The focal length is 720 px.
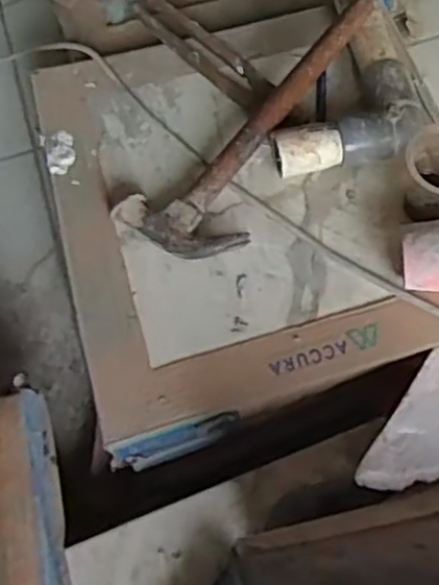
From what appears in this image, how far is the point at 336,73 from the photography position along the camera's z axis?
73.9cm

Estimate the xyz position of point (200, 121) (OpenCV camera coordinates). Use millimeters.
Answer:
(-20, -179, 738)

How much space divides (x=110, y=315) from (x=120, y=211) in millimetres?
96

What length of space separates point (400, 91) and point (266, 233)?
196 millimetres

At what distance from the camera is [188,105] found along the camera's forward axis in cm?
74.7

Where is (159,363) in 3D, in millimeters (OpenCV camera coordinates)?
(-51, 58, 644)

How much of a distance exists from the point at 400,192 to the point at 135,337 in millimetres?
290

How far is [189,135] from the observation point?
0.730 metres

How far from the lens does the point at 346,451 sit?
0.650 m

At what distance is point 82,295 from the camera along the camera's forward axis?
662 millimetres

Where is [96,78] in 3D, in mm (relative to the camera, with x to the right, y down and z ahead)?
(-133, -229, 756)

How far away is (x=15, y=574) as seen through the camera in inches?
23.55

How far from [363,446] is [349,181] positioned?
247mm

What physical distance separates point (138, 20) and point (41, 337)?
1.232ft

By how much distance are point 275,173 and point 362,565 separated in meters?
0.364

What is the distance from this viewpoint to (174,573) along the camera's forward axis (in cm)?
63.1

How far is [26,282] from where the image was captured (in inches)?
33.29

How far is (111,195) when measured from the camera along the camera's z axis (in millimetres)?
711
